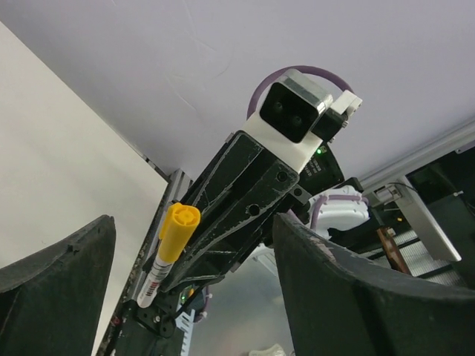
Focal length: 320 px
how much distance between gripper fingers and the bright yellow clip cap 16 mm
